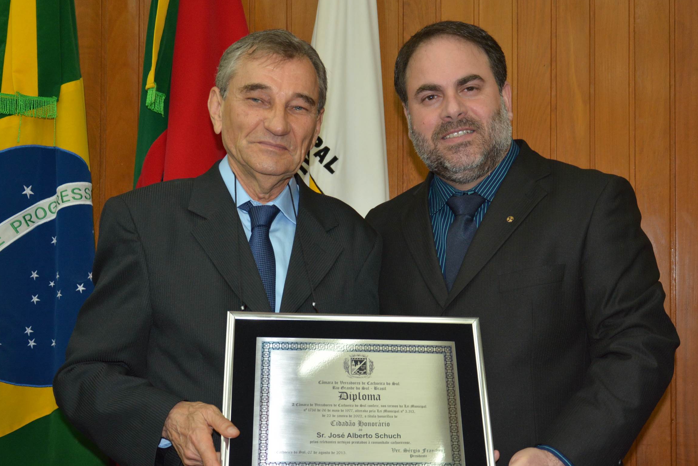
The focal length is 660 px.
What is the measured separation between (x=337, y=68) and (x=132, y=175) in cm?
124

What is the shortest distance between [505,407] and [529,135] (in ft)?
6.39

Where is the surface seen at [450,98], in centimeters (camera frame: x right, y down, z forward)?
(34, -45, 224)

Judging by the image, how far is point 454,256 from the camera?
2048 mm

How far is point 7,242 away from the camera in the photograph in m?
3.04

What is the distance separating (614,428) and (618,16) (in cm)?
247

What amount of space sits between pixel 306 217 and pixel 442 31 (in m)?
0.82

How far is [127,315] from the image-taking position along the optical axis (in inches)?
70.9

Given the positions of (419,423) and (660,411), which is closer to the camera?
(419,423)

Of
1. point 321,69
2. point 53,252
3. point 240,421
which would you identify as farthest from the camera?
point 53,252

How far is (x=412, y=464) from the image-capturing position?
1538mm

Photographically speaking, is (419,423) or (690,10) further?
(690,10)

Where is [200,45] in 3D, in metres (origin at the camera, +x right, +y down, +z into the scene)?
(-0.68, -0.87, 3.15)

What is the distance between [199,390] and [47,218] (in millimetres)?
1732

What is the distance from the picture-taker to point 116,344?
178 centimetres

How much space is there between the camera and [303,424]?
1.56 metres

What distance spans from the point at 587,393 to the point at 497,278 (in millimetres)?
403

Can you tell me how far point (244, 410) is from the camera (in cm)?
156

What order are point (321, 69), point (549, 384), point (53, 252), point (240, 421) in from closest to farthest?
point (240, 421) → point (549, 384) → point (321, 69) → point (53, 252)

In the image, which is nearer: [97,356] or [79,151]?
[97,356]

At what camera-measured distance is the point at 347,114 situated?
327 centimetres

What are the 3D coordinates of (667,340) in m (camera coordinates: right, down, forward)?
(0.89, 0.30, 1.80)

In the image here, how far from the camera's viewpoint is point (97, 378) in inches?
68.4
